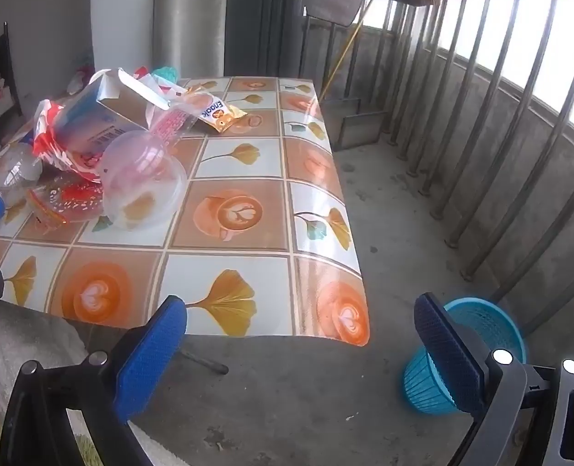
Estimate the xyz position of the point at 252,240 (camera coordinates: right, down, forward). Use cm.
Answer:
(-2.7, 0.6, 22.5)

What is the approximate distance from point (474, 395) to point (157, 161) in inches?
9.51

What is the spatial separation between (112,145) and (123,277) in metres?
0.106

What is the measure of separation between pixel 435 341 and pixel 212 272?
158mm

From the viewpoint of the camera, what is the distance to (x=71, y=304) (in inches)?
6.51

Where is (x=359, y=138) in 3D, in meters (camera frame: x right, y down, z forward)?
(0.355, -0.469, 1.309)

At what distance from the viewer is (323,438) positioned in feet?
1.575

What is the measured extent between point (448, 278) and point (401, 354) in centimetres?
32.9

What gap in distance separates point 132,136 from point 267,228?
0.140 m

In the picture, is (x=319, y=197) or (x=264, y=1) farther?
(x=264, y=1)

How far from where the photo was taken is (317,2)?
1.003 meters

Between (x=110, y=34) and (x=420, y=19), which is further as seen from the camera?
(x=420, y=19)

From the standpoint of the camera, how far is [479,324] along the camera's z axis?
50.4cm

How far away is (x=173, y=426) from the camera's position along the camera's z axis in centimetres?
47.0

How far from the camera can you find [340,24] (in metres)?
1.075

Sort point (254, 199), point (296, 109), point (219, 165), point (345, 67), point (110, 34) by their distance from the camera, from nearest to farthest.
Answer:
point (254, 199) → point (219, 165) → point (296, 109) → point (110, 34) → point (345, 67)

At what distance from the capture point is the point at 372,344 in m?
0.643

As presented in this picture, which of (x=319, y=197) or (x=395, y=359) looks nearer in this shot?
(x=319, y=197)

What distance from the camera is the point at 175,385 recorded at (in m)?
0.540

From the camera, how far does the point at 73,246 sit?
0.202 meters

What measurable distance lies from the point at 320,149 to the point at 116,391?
1.181ft

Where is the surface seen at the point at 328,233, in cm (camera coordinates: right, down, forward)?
(3.8, 0.1, 25.5)

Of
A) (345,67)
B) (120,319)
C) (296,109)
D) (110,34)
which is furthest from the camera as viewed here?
(345,67)
